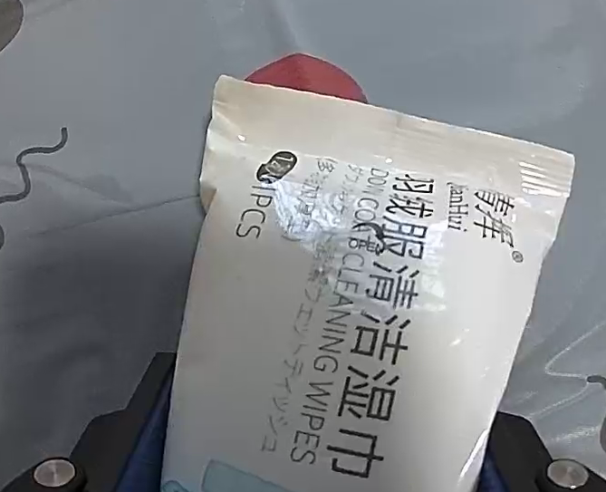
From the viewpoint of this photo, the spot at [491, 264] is 94 millimeters away.
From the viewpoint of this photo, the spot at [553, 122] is 144 millimeters away.
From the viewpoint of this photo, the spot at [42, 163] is 151 millimeters away.
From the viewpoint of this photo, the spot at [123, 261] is 139 millimeters away.
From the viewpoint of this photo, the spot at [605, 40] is 153 millimeters away.
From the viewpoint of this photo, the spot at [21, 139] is 154 millimeters away.
